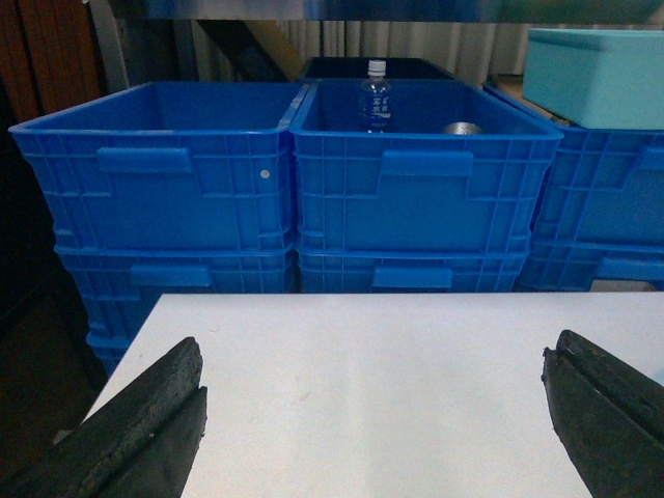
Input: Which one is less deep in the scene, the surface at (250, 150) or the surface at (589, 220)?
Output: The surface at (250, 150).
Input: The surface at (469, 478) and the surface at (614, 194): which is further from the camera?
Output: The surface at (614, 194).
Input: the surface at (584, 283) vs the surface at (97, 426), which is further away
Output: The surface at (584, 283).
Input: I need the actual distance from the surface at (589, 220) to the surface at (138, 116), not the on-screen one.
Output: 74.8 centimetres.
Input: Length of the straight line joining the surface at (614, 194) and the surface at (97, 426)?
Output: 63.3 centimetres.
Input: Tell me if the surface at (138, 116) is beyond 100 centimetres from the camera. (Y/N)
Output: N.
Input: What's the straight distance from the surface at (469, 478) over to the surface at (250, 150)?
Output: 38.9 centimetres.
